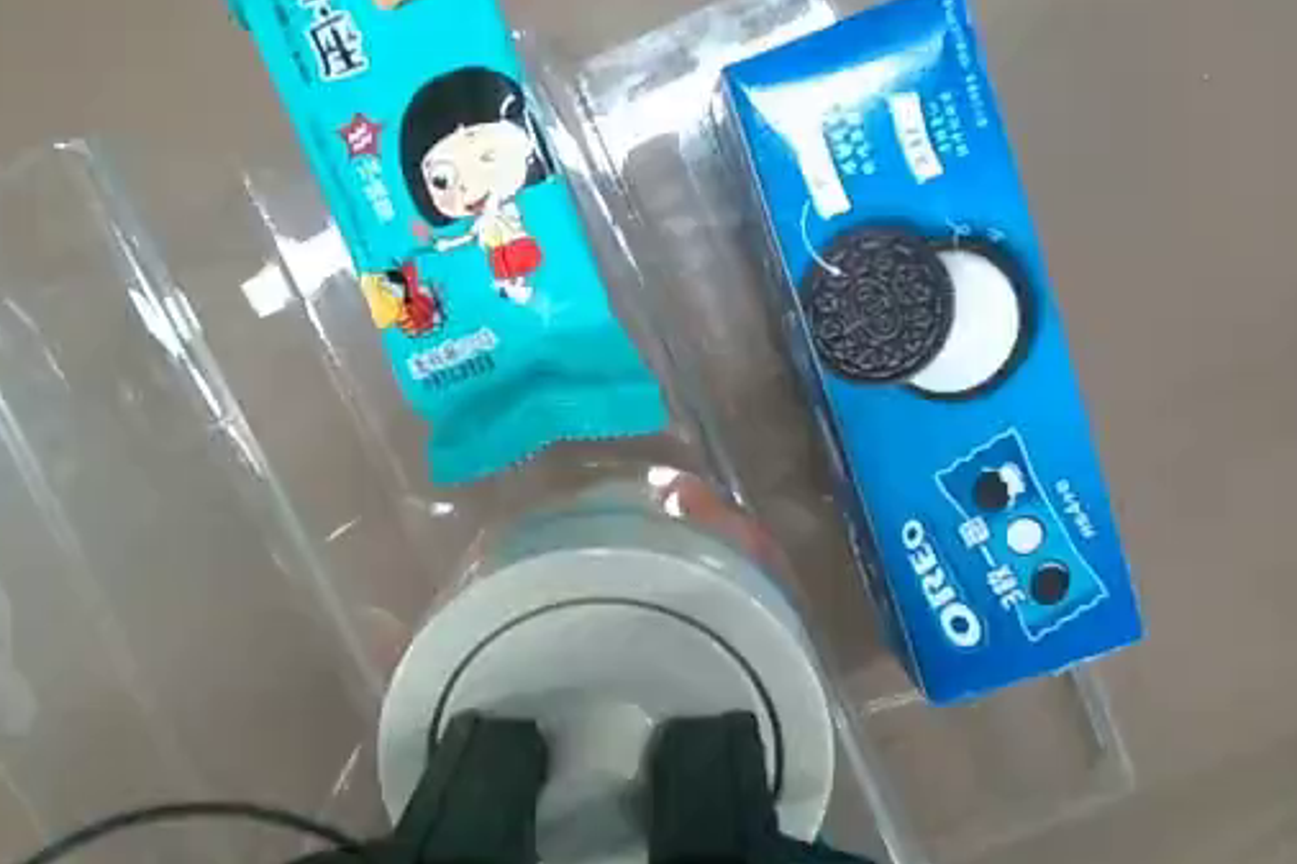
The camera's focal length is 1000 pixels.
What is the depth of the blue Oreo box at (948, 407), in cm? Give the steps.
True size ≈ 17.3 cm
Edge pixels: (836, 25), (1027, 677)
Apparent size = sqrt((1027 - 836)^2 + (677 - 25)^2) = 679 px
Depth = focal length * true size / apparent size = 1000 * 17.3 / 679 = 25.5 cm
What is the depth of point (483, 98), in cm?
19.5
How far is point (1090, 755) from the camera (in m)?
0.360
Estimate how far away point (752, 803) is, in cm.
12.6
